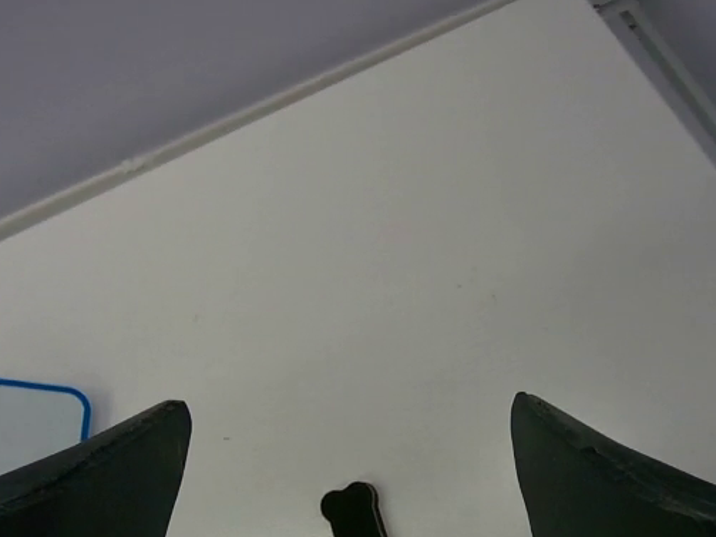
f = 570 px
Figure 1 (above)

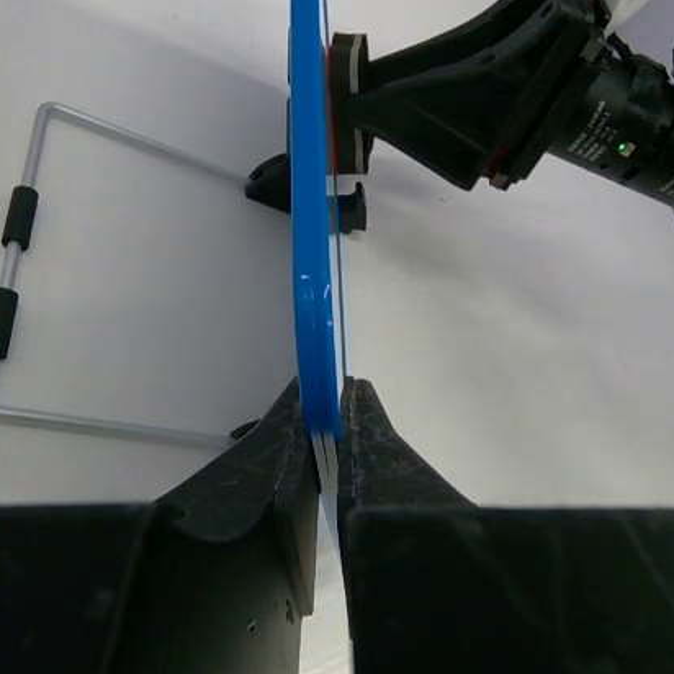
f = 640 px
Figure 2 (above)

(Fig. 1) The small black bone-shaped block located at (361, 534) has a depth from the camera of 0.40 metres.
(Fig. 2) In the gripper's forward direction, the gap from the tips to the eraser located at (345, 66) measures 0.21 metres.
